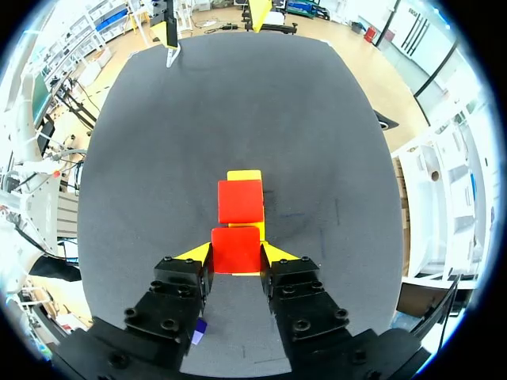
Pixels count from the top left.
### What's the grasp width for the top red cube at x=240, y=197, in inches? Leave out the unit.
1.2

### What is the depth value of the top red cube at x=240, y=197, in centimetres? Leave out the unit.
11.3

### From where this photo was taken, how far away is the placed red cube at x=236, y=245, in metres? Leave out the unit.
0.126

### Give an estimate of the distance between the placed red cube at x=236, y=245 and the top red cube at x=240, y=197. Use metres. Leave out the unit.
0.041

